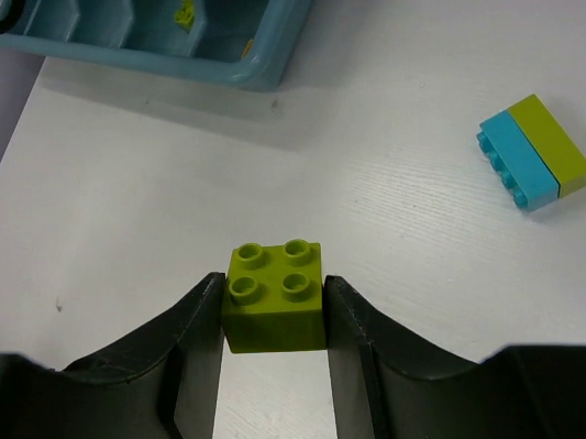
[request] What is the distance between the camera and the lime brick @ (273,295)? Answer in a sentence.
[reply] It's 133 millimeters away.
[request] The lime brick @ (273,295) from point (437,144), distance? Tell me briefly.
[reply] approx 256 millimeters
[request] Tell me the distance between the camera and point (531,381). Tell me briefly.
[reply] Maybe 33 millimeters.
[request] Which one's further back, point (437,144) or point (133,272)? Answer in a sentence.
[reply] It would be point (133,272).
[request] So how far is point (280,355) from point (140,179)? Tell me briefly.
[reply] About 269 millimeters apart.
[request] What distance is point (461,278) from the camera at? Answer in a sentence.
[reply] It's roughly 312 millimeters from the lens.
